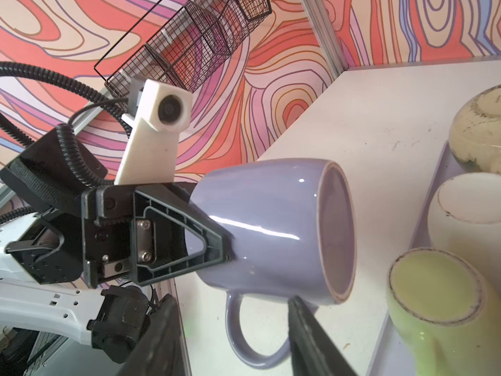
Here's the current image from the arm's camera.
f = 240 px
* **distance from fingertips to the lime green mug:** 6.9 in.
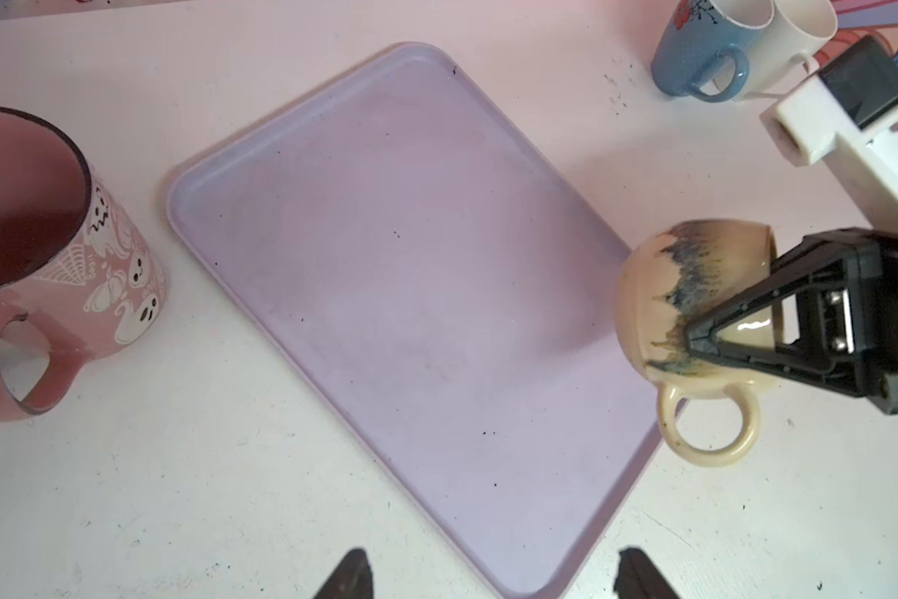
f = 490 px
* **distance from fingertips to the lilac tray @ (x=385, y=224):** 12.9 in.
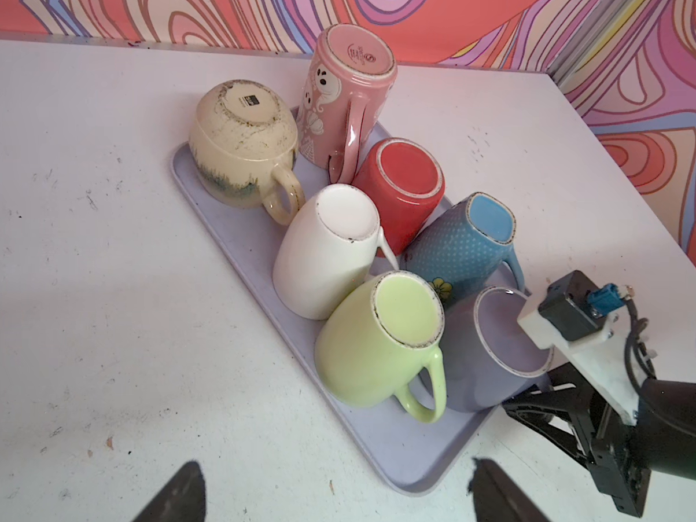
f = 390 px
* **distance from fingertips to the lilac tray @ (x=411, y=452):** 10.4 in.
